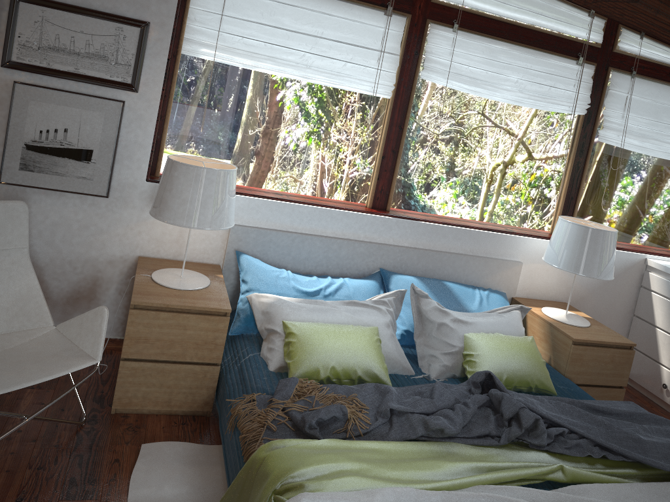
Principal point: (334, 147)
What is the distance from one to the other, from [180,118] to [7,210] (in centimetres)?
96

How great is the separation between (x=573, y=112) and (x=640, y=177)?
79cm

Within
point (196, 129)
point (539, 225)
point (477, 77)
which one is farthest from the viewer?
point (539, 225)

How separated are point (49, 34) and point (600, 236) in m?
3.10

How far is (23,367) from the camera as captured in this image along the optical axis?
214 centimetres

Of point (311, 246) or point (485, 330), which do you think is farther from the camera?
point (311, 246)

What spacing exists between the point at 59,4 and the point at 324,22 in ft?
4.46

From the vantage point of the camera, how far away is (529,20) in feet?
11.7

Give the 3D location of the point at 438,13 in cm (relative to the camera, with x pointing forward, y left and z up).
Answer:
(344, -63, 81)

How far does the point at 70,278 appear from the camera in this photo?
9.61 feet

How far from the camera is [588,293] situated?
3858 mm

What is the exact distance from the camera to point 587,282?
3844 millimetres

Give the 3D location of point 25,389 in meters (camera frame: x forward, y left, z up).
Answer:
(2.51, 1.36, -1.06)

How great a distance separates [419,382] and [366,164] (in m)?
1.28

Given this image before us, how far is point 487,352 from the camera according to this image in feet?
9.07

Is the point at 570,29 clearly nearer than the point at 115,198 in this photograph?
No

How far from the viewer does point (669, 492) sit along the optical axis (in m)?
2.07

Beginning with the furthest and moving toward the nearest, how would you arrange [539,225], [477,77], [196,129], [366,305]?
[539,225], [477,77], [196,129], [366,305]

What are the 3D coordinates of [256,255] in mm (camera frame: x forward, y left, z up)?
(3147, 435, -594)

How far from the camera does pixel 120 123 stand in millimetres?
2858

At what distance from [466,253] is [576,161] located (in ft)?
3.40

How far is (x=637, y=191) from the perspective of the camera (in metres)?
4.04
